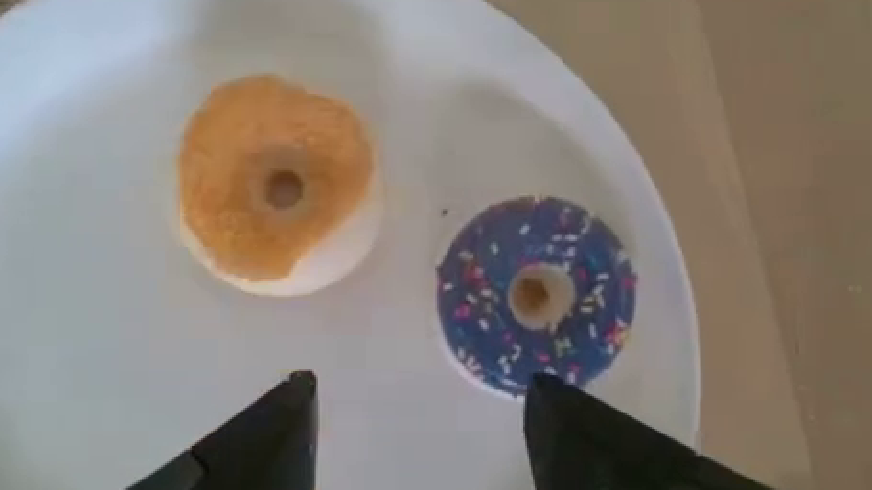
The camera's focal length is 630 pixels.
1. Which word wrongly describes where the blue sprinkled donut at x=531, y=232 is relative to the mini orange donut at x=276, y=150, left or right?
left
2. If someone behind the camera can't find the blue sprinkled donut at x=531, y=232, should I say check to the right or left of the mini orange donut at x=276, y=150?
right
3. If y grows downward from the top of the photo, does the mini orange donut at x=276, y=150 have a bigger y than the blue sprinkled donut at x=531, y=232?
no
